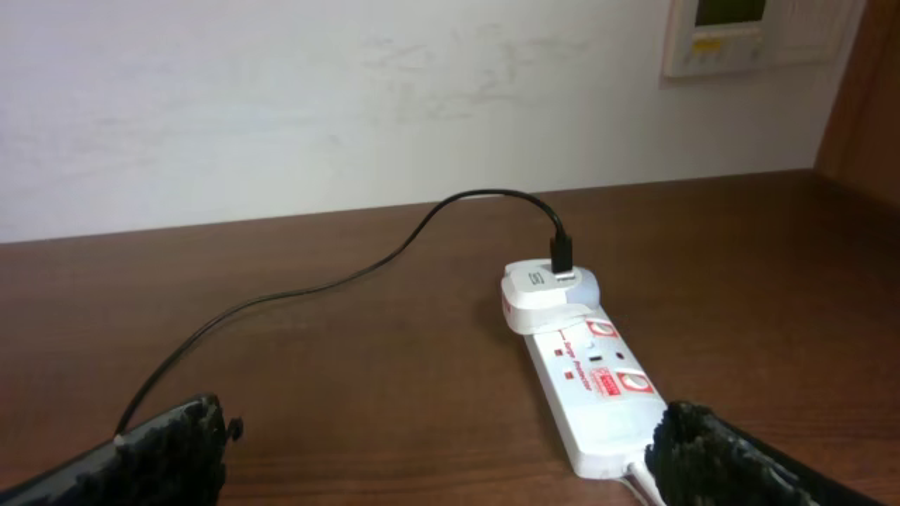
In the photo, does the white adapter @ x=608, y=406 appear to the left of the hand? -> No.
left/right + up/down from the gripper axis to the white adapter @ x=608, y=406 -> Right by 0.094 meters, down by 0.123 meters.
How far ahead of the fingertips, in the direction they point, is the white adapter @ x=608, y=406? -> Around 0.135 meters.
